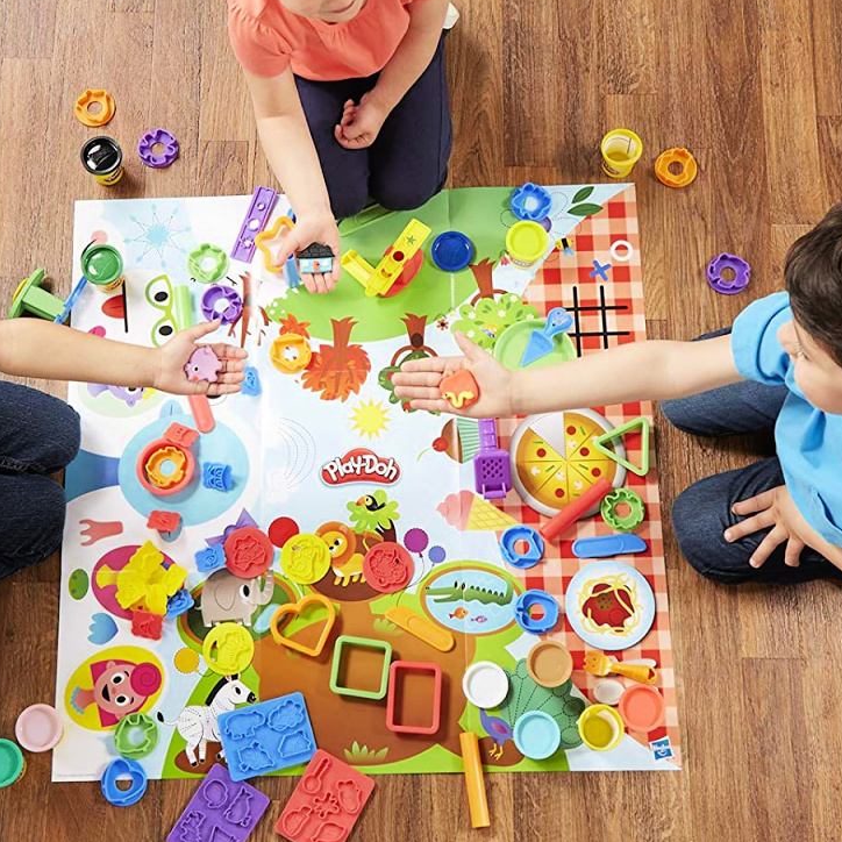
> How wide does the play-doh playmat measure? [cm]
89 cm
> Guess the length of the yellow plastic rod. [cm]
13 cm
